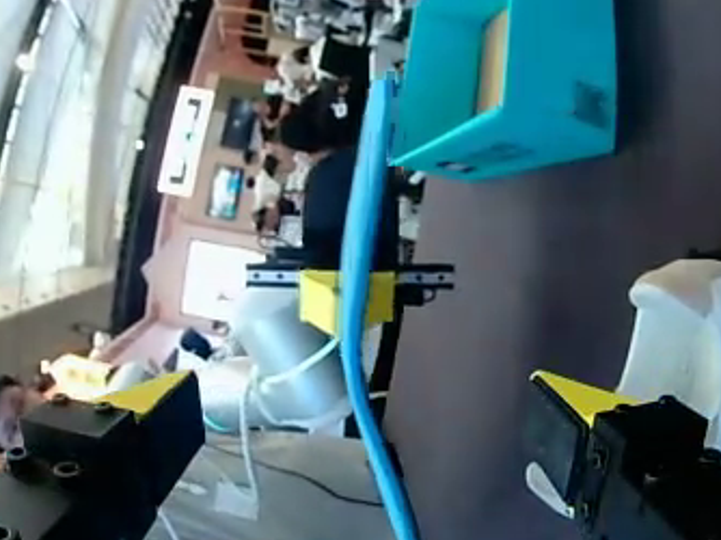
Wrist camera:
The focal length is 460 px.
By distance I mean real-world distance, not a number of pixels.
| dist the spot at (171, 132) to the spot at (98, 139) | 1.2 m. |
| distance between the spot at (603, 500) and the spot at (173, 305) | 7.6 m. |
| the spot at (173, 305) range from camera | 7.0 m. |
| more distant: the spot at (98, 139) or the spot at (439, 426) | The spot at (98, 139). |
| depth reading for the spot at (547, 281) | 0.5 m. |
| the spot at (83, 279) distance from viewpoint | 6.3 m. |
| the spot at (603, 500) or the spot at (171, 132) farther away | The spot at (171, 132). |
